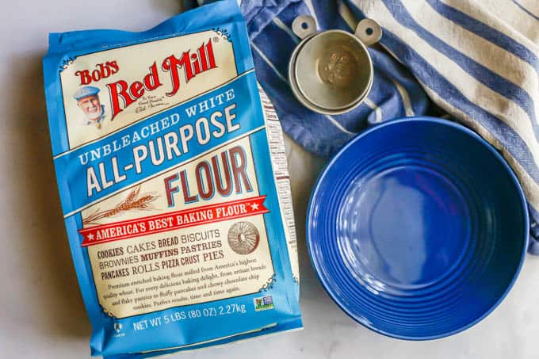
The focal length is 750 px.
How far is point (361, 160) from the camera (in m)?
0.719
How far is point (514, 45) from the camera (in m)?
0.685
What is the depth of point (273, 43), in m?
0.713
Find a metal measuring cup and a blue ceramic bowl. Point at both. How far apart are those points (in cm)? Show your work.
Metal measuring cup: pixel (332, 66), depth ~ 71.0 cm
Blue ceramic bowl: pixel (418, 228), depth ~ 73.0 cm
Difference in the image plane ~ 17.7 cm
Depth difference = 73.0 - 71.0 = 2.0 cm
Total distance = sqrt(difference in the image plane**2 + depth difference**2) = sqrt(17.7**2 + 2.0**2) = 17.8 cm
